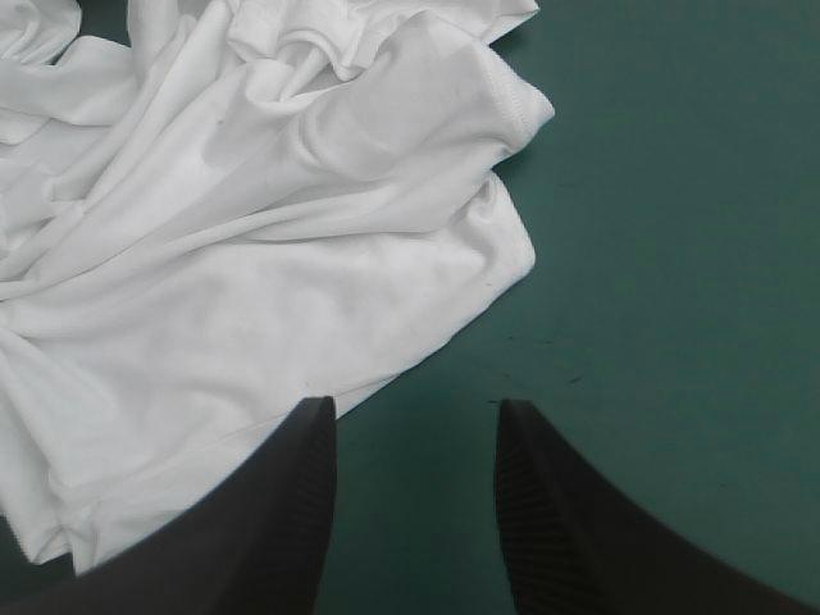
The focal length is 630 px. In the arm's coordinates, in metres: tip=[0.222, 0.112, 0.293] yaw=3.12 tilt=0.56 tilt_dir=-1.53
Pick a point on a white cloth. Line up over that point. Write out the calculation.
White cloth: at (265, 231)
Spot straight below the gripper: (423, 419)
Error right in the image ≈ -0.084 m
Error up in the image ≈ 0.096 m
Image right, in the arm's axes = (cos(yaw), sin(yaw)) = (cos(3.12), sin(3.12)) = (-1.000, 0.022)
Image up, in the arm's axes = (-sin(yaw), cos(yaw)) = (-0.022, -1.000)
Move = error right · image right + error up · image up = -0.084 · (-1.000, 0.022) + 0.096 · (-0.022, -1.000) = (0.082, -0.098) m
Goal = tip + move = (0.222, 0.112) + (0.082, -0.098) = (0.304, 0.014) m
Length of the move = √(0.082² + (-0.098)²) = 0.128 m
Lined up before moving (within 0.02 m)? 0.128 ≥ 0.02, so no
